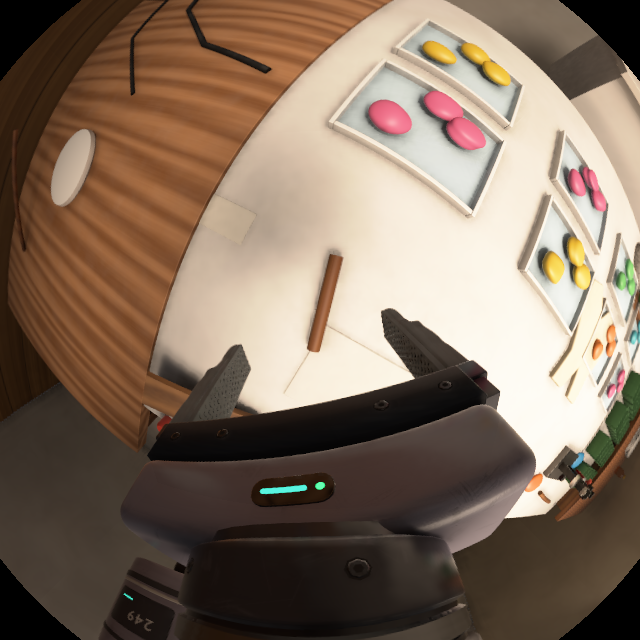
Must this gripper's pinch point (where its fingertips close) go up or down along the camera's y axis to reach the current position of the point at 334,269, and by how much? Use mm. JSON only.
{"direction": "up", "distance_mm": 85}

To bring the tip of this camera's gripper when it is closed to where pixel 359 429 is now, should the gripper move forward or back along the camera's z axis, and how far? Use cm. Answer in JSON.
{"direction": "back", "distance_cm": 12.7}

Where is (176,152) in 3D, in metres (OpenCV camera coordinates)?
(-0.237, -0.276, 0.279)

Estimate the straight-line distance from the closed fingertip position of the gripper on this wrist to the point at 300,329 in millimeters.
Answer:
178

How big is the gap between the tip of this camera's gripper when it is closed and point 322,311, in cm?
14.9

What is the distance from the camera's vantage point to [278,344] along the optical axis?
0.37 m

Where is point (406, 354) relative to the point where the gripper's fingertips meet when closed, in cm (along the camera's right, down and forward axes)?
(5.5, 0.3, -5.3)

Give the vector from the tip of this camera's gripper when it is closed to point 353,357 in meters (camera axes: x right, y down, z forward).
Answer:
(0.057, 0.041, 0.182)

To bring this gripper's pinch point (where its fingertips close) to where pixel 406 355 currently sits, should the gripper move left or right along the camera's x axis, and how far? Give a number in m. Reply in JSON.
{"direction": "right", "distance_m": 0.055}

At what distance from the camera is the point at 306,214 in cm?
31.9

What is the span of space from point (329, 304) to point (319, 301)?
0.047 ft

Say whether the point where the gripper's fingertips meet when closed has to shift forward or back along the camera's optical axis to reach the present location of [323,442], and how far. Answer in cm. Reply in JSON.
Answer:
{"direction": "back", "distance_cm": 12.8}

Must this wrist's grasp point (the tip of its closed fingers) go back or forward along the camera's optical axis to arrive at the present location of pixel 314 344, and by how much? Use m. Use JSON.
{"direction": "forward", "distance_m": 0.157}

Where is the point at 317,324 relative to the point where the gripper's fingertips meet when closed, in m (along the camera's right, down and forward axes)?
(0.002, -0.010, 0.151)

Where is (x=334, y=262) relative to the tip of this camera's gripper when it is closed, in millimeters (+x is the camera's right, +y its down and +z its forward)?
(25, -94, 131)

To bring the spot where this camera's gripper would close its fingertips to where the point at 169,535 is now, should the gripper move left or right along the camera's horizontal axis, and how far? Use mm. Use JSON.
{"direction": "left", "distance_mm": 30}

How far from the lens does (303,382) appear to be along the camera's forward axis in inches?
14.93

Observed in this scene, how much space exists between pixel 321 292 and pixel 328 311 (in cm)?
2.8

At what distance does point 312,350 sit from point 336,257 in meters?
0.14

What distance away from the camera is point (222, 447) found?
0.06 metres
